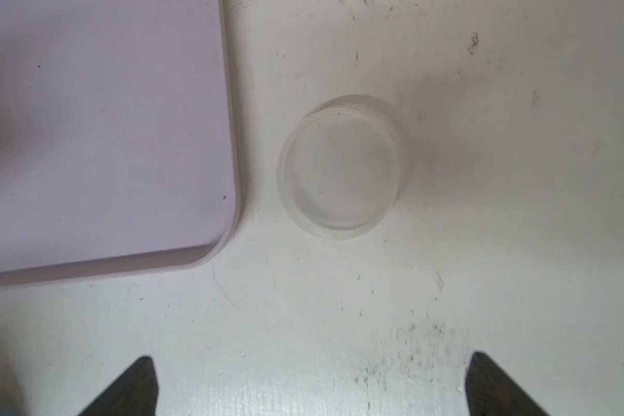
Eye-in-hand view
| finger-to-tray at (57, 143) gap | 23.9 cm |
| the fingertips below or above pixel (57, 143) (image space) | below |
